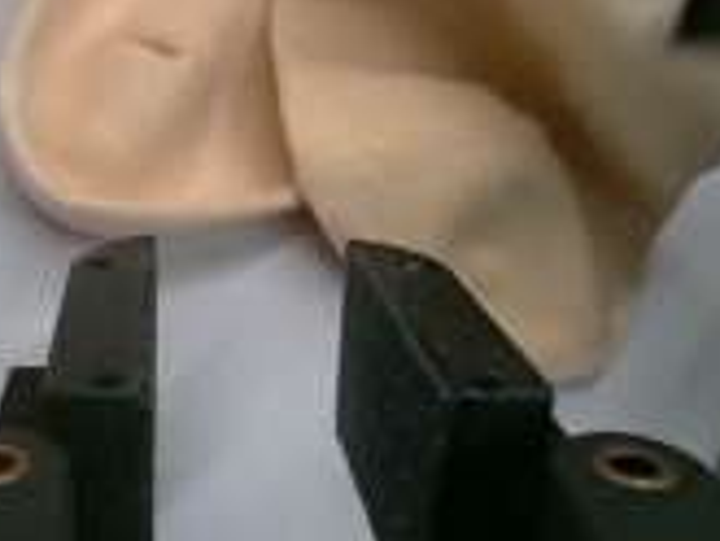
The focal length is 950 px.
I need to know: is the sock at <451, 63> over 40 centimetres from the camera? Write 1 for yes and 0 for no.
0
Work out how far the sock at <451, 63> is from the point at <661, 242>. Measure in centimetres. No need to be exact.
6 centimetres
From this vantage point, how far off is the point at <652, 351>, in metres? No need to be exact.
0.19 metres
